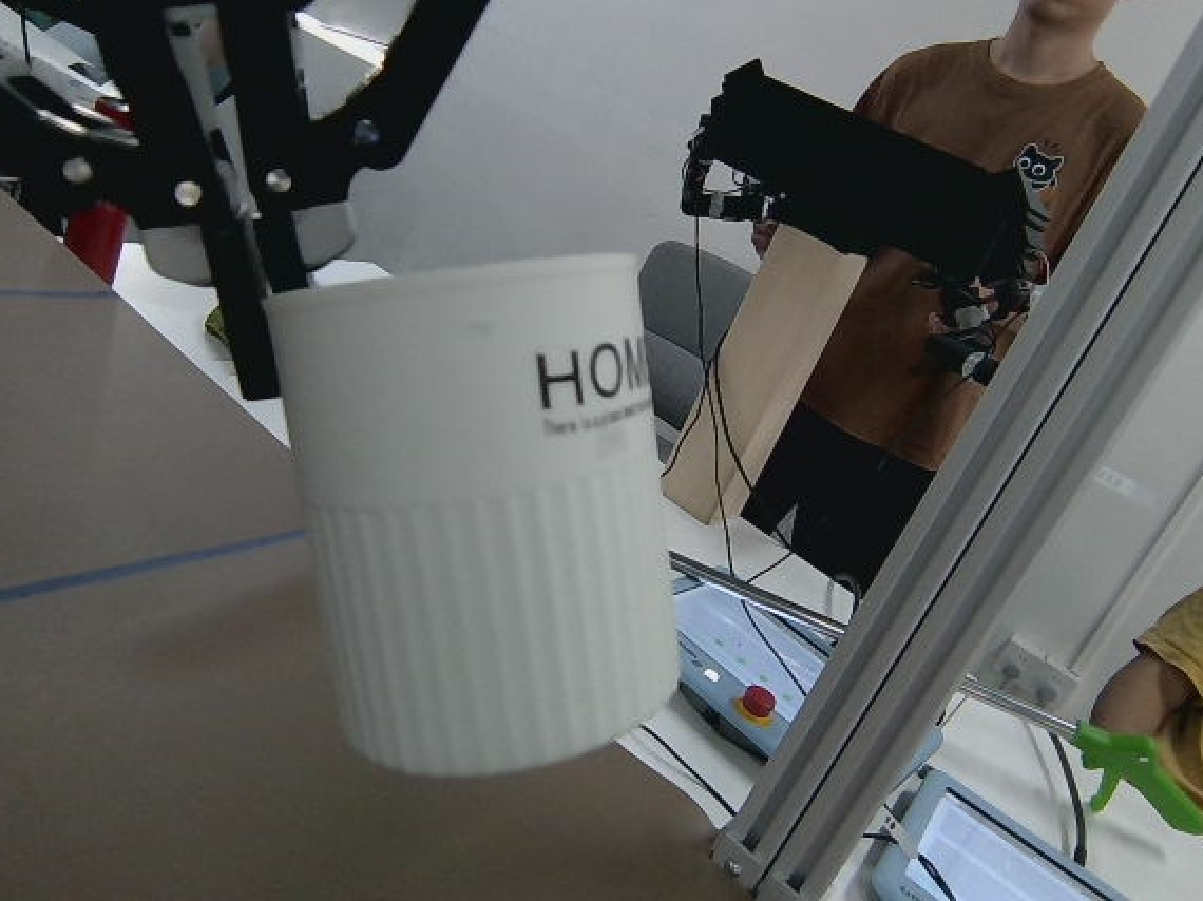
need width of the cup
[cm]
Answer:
It measures about 7.7 cm.
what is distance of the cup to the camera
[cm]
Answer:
About 19.1 cm.
